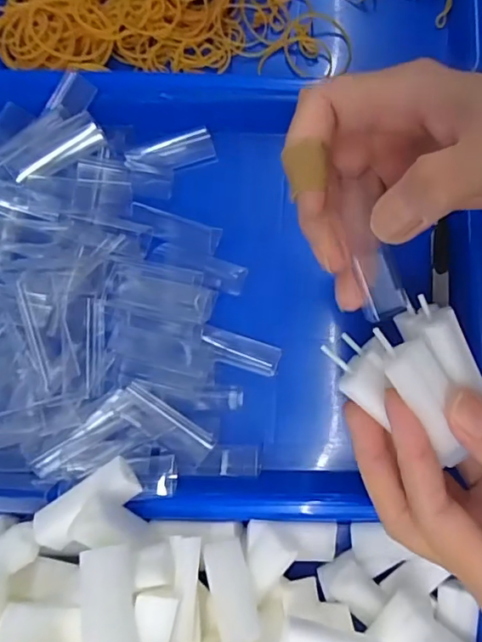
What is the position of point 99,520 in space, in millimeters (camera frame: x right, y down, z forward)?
(-57, 87, 242)

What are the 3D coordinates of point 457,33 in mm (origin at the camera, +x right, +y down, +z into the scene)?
(150, -197, 309)

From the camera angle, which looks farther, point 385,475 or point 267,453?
point 267,453

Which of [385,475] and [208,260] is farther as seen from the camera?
[208,260]

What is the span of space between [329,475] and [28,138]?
0.263m

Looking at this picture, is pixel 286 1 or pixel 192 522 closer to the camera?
pixel 192 522

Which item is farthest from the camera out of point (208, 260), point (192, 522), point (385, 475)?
point (208, 260)

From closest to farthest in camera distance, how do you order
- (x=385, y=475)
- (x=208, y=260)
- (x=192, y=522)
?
(x=385, y=475)
(x=192, y=522)
(x=208, y=260)

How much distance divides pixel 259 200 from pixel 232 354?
0.104m

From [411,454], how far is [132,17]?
321 millimetres

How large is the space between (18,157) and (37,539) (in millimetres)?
210

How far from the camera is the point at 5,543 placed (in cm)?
26.2

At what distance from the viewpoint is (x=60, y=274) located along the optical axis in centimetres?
30.8

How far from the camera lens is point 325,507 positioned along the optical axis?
25.8 cm

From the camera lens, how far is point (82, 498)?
0.838 ft

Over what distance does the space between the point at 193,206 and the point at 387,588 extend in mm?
248

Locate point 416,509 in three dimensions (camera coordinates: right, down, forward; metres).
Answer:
(0.069, 0.072, 0.185)

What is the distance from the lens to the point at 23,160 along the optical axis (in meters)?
0.322

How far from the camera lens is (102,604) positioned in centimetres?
24.1

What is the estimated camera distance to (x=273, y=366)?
0.301 m

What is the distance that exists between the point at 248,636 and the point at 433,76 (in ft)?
0.834

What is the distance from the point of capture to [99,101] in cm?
32.9

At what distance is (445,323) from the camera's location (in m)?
0.192
